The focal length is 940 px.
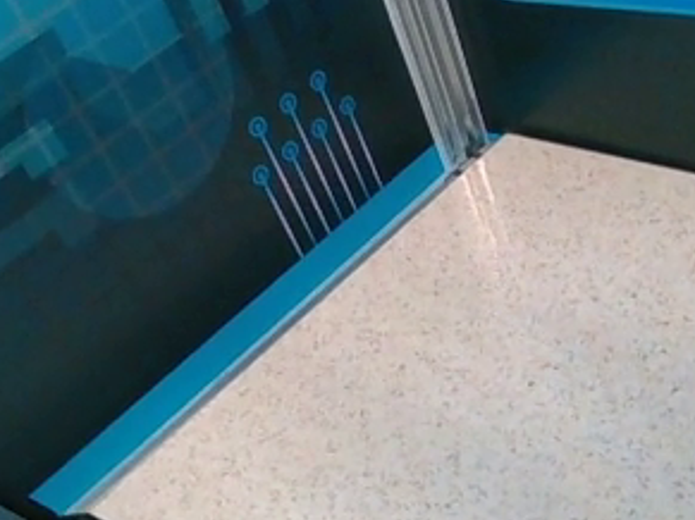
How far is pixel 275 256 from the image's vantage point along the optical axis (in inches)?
33.99

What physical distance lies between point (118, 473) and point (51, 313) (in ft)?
0.452

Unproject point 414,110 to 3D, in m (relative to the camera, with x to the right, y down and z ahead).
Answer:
(0.065, -0.147, 0.929)

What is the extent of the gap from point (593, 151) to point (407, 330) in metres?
0.248

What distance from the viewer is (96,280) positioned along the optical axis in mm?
748

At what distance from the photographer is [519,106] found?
2.909ft

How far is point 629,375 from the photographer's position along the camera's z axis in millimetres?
629

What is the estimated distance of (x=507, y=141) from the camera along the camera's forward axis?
89.9 cm

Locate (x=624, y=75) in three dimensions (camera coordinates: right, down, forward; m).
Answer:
(0.225, -0.150, 0.770)

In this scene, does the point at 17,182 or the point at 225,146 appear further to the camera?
the point at 225,146

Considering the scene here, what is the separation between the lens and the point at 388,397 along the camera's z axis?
692 mm

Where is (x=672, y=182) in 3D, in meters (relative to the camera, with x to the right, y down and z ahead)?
(0.264, -0.063, 0.769)

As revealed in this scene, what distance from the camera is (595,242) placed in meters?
0.743

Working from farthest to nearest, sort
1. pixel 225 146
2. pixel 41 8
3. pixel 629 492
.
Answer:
pixel 225 146 > pixel 41 8 > pixel 629 492

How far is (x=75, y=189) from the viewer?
717mm

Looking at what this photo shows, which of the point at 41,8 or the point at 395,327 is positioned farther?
the point at 395,327

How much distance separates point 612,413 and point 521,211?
0.807 ft

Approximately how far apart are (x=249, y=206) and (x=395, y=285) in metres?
0.150

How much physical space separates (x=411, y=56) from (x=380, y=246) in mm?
190

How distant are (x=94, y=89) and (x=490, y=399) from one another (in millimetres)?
373

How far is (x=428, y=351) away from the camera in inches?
28.10

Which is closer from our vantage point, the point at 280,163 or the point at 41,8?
the point at 41,8

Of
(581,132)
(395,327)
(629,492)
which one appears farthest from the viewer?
(581,132)
